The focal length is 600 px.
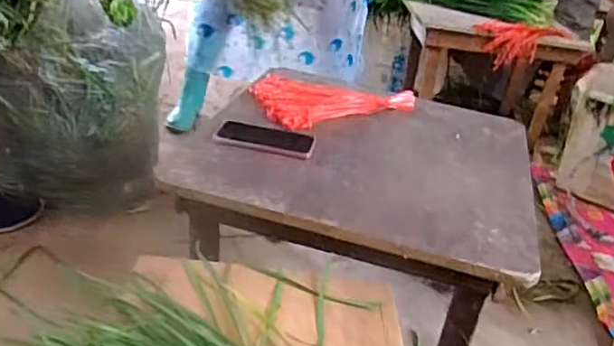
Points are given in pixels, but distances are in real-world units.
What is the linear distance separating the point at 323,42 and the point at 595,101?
2.747 ft

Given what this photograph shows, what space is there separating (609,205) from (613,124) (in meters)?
0.24

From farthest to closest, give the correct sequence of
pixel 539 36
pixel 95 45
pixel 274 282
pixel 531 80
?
pixel 531 80 > pixel 539 36 > pixel 95 45 > pixel 274 282

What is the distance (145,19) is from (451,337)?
1007 mm

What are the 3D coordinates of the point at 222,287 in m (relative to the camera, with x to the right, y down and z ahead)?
(-0.108, 0.147, 0.776)

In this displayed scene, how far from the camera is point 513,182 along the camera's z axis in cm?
102.9

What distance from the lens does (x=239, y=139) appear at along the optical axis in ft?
3.43

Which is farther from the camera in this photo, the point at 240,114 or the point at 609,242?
the point at 609,242

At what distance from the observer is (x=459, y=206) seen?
0.92 meters

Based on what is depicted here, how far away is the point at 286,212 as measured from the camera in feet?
2.81

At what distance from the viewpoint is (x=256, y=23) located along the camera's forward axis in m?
1.89

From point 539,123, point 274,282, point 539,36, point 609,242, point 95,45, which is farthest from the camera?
point 539,123

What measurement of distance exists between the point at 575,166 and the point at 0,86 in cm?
159.7

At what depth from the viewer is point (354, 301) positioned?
0.78m

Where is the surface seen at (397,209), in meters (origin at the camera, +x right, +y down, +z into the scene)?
(0.134, 0.054, 0.892)

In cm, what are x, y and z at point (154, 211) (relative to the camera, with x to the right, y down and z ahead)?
(-38.2, 9.7, 152.0)

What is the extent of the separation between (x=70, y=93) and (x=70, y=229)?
0.33 m

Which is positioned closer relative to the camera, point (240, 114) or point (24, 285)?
point (240, 114)

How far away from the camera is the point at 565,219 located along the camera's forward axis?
5.655 feet

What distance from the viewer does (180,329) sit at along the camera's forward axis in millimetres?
691

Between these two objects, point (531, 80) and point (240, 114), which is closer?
point (240, 114)

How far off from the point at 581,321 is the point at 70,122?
125.5 cm

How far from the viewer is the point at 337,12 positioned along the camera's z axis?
1.92 meters
